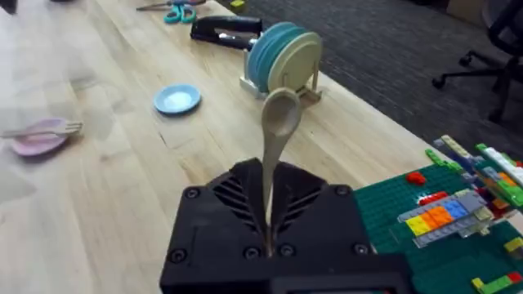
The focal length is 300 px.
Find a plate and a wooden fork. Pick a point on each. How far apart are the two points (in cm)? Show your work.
Plate: at (176, 98), depth ~ 51.9 cm
Wooden fork: at (68, 127), depth ~ 45.2 cm
Gap across the image ~ 15.5 cm
Depth gap = 51.9 - 45.2 = 6.7 cm
Distance = sqrt(gap across the image**2 + depth gap**2) = sqrt(15.5**2 + 6.7**2) = 16.9 cm
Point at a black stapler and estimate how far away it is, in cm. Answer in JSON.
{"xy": [213, 28], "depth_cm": 64.5}
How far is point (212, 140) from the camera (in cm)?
45.1
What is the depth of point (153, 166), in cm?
41.9
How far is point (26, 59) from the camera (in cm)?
62.7
